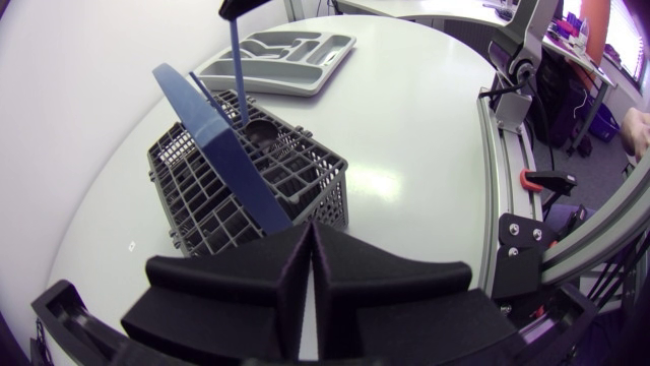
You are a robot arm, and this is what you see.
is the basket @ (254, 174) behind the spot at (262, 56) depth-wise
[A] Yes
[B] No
[B]
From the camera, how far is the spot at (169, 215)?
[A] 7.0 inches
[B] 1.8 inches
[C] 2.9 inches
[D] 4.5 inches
[A]
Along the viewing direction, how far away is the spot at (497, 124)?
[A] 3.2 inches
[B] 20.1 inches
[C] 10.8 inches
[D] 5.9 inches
[C]
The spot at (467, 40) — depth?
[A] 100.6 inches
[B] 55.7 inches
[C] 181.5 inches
[B]
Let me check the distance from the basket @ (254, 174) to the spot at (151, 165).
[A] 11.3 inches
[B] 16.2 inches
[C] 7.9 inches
[C]
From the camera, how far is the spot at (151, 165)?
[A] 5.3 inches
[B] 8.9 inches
[B]
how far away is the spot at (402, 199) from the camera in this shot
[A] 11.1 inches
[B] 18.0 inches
[A]
